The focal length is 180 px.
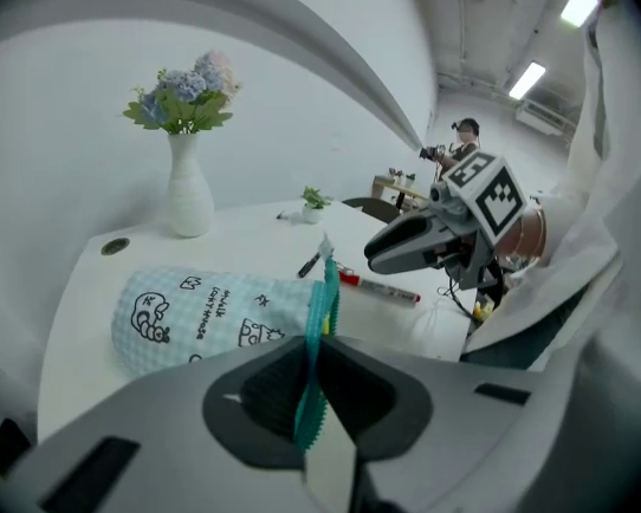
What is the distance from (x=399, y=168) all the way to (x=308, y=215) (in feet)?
7.662

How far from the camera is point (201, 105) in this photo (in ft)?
0.627

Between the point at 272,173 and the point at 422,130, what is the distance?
105.70 inches

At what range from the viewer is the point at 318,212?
0.456m

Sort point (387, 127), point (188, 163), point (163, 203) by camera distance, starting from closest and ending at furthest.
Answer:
point (188, 163)
point (163, 203)
point (387, 127)

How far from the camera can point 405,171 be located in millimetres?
2487

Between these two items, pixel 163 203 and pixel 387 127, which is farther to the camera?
pixel 387 127

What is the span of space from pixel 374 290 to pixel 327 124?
0.956 meters

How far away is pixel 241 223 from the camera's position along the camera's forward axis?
16.08 inches

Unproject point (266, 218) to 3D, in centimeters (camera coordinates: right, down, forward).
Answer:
(-14.4, -10.3, 45.8)

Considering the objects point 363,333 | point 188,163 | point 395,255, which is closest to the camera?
point 395,255

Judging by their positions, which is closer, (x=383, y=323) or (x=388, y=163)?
(x=383, y=323)

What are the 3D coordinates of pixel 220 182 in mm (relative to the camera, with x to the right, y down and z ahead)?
(-357, -266, 556)

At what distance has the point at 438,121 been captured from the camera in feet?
8.777

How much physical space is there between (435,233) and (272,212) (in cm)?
42.5

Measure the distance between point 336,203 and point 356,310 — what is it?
0.493 meters

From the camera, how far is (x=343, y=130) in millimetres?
976

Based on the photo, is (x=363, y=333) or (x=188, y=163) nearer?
(x=363, y=333)

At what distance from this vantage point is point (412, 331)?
23.9cm

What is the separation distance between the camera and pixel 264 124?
1.890 feet

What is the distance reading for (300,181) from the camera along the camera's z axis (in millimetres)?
902

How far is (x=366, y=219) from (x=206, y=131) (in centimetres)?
59.1

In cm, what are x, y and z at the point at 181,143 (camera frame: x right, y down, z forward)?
(-24.1, -19.8, 22.7)
